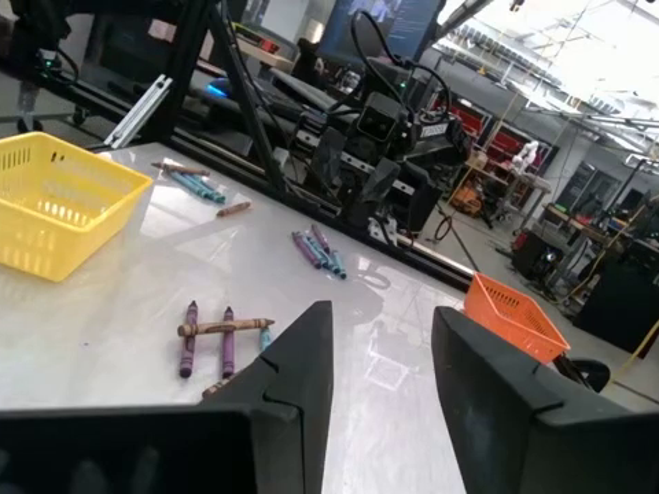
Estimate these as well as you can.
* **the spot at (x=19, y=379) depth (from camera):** 10.2 inches
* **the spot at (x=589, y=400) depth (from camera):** 2.3 inches
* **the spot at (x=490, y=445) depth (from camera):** 2.9 inches
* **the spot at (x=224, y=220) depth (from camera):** 22.5 inches
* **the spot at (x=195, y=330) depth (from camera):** 13.1 inches
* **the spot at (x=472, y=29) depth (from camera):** 149.8 inches
